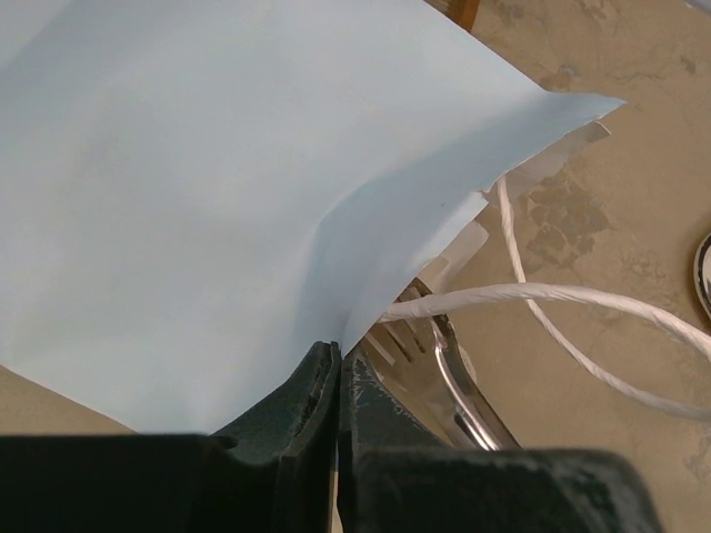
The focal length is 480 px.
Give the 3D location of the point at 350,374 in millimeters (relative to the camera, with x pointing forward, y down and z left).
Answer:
(110, 25, 1)

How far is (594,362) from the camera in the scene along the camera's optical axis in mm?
386

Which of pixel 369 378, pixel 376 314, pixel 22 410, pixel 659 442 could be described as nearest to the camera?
pixel 369 378

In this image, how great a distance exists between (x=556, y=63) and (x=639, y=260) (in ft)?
0.619

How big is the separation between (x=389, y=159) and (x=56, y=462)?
18.4 centimetres

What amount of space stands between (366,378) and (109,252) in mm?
179

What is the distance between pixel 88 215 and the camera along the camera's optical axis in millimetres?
235

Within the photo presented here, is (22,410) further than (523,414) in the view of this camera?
No

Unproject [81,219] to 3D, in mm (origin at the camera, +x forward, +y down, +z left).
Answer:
(235, -23, 134)

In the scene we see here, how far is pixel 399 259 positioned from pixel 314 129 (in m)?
0.097

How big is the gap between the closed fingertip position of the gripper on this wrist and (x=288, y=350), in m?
0.064

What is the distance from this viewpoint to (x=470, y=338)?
35.3 cm

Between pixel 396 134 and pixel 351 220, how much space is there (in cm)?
4.4

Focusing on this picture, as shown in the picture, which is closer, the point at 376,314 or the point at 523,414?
the point at 376,314

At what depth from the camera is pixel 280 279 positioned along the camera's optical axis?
0.214 meters

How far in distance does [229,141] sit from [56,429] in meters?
0.186

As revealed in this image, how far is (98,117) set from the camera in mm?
234

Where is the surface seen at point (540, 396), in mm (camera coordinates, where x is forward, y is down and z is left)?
(367, 102, -144)

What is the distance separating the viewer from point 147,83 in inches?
9.08

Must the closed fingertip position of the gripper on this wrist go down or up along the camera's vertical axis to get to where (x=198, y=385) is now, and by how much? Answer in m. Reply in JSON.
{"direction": "down", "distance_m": 0.031}

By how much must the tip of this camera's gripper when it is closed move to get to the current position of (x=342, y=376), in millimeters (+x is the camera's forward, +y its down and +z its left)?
(-37, 0, -1)

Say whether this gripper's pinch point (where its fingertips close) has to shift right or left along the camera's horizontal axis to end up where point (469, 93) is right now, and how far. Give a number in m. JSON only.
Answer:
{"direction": "right", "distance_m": 0.052}

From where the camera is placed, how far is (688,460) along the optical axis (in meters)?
0.406

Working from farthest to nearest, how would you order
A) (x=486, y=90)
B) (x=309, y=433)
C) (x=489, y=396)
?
(x=489, y=396) > (x=486, y=90) > (x=309, y=433)

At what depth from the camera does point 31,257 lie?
0.777ft

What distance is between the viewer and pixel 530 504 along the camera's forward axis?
0.030 metres

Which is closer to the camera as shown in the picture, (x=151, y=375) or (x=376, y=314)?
(x=376, y=314)
